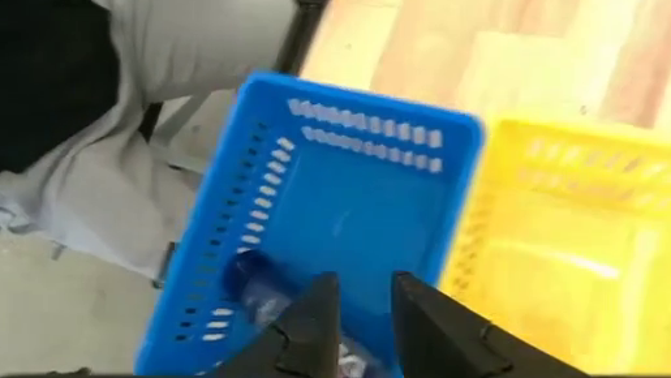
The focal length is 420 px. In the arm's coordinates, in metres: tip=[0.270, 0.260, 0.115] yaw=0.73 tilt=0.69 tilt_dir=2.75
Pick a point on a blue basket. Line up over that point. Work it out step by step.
Blue basket: pixel (347, 110)
Where the gripper would land: (418, 305)
Gap right in the picture ≈ -0.021 m
Gap up in the picture ≈ 0.083 m
Picture right, in the arm's axes = (cos(yaw), sin(yaw)) = (cos(0.73), sin(0.73)) = (0.745, 0.667)
Picture up, in the arm's axes = (-sin(yaw), cos(yaw)) = (-0.667, 0.745)
Move = gap right × picture right + gap up × picture up = -0.021 × (0.745, 0.667) + 0.083 × (-0.667, 0.745) = (-0.071, 0.048) m
New position = tip + move = (0.270, 0.260) + (-0.071, 0.048) = (0.199, 0.308) m
Distance to move = √((-0.071)² + 0.048²) = 0.086 m
Already lined up (within 0.02 m)? 0.086 ≥ 0.02, so no
